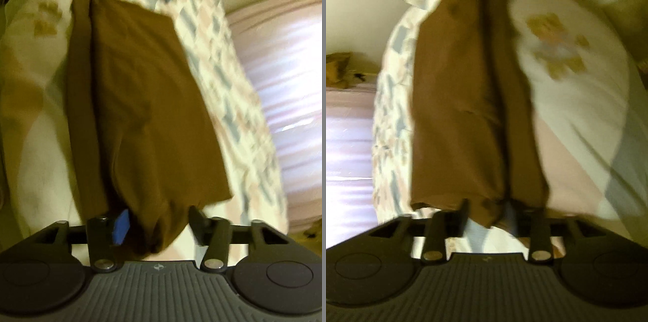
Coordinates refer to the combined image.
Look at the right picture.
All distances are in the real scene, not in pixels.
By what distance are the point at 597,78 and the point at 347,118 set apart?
7.425 ft

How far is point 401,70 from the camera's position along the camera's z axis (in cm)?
58.5

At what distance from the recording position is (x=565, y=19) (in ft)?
0.313

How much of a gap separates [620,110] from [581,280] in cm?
8.7

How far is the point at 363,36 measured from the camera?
1.374m

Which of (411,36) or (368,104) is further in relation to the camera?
(368,104)

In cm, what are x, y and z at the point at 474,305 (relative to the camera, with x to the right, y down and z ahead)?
(-0.3, 4.0, 3.9)

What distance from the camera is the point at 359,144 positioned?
5.288 ft

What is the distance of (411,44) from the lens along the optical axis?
0.512 m

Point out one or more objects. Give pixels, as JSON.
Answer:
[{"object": "big brown cloth garment", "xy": [454, 129]}]

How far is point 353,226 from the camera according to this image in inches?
53.80

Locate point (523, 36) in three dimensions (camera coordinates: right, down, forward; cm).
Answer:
(3.0, -10.1, 12.1)

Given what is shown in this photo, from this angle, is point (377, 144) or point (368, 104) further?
point (368, 104)

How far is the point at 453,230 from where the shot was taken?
0.304ft

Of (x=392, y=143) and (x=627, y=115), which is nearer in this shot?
(x=627, y=115)

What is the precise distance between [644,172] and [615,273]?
5.8cm

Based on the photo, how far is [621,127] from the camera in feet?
0.259

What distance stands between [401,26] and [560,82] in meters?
0.919
